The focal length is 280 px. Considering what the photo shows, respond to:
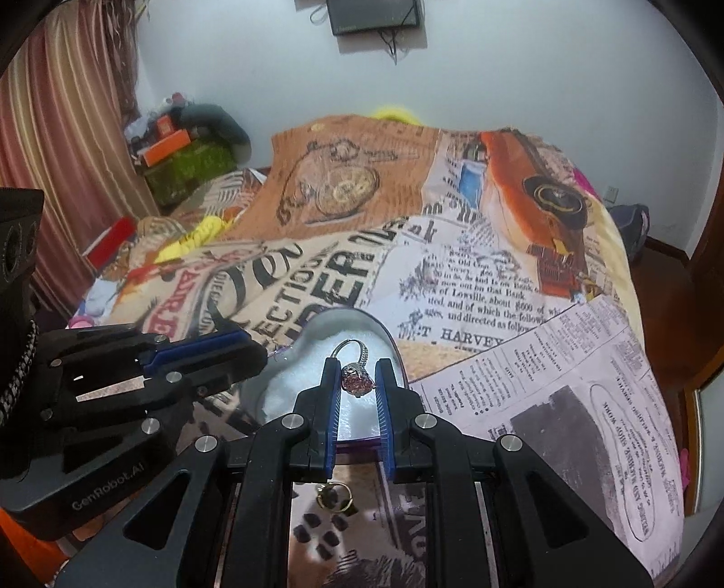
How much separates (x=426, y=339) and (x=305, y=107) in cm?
147.1

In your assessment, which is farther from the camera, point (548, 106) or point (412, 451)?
point (548, 106)

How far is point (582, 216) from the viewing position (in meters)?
0.38

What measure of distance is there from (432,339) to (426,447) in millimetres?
130

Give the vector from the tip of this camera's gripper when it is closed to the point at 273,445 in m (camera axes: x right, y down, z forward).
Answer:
(-0.023, 0.004, -0.061)

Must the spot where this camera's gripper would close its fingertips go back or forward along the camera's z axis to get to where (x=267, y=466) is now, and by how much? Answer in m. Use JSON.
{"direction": "back", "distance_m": 0.069}

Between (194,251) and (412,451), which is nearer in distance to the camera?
(412,451)

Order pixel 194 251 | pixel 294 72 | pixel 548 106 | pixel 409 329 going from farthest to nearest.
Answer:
pixel 294 72 > pixel 548 106 > pixel 194 251 > pixel 409 329

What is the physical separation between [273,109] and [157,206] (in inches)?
38.19

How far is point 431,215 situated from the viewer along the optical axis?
0.36 m

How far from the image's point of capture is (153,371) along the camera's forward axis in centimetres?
10.0

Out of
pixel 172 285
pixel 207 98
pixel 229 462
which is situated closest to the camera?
pixel 229 462

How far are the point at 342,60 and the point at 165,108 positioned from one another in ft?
3.34

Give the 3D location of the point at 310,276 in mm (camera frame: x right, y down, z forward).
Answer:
(-39, -21, 254)

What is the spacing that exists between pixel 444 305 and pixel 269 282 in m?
0.19

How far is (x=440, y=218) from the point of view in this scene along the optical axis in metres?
0.35

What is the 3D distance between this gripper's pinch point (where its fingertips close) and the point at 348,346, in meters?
0.05

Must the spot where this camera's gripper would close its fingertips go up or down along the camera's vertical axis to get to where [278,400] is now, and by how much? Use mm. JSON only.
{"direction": "down", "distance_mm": 24}

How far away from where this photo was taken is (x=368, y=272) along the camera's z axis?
0.25 metres

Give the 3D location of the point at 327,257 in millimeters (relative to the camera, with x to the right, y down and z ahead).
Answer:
(-24, -40, 268)

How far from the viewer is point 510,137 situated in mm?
514

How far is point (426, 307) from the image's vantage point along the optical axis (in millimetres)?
215

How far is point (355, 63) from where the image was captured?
0.96 metres

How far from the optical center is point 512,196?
44.6cm

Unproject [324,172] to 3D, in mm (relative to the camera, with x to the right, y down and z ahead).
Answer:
(-57, -257, 523)

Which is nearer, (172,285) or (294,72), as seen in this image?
(172,285)

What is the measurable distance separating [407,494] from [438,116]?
1392mm
